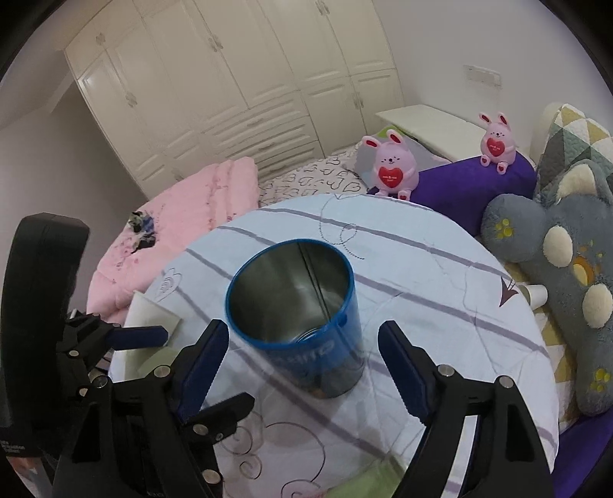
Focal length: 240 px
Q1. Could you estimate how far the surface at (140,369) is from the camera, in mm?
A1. 167 mm, roughly.

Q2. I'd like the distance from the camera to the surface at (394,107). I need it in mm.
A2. Approximately 1509 mm.

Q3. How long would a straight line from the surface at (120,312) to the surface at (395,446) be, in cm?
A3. It's about 107.6 cm.

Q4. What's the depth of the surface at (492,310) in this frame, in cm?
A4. Its depth is about 15.3 cm.

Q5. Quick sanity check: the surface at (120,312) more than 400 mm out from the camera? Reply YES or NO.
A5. YES

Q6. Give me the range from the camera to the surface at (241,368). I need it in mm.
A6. The surface at (241,368) sits about 207 mm away.

